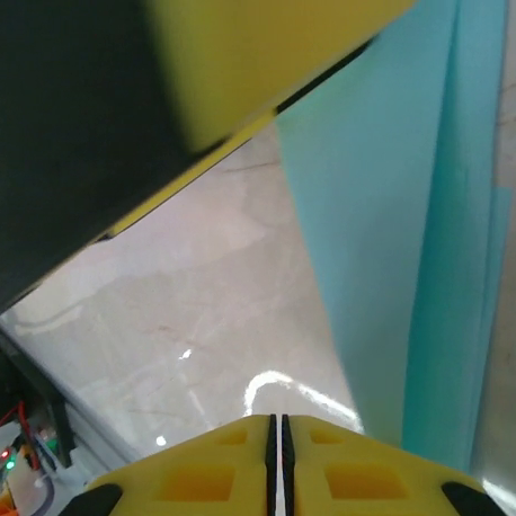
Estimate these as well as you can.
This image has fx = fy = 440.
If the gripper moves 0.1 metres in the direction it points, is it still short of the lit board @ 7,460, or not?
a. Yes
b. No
a
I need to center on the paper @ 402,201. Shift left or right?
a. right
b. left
a
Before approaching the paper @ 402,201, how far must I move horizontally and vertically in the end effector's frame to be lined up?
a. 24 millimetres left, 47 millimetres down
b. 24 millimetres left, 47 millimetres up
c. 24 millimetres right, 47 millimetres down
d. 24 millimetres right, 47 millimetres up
d
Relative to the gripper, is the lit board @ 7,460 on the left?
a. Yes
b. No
a
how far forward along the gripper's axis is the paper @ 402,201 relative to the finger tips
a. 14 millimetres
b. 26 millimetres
a
